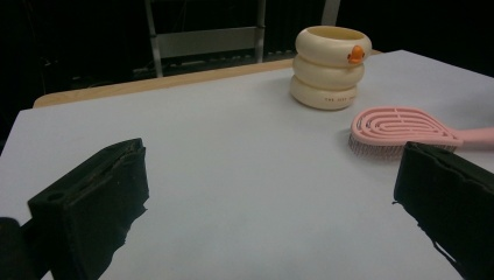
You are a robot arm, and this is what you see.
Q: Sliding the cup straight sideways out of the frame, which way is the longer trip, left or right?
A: left
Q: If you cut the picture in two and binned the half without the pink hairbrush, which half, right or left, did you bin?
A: left
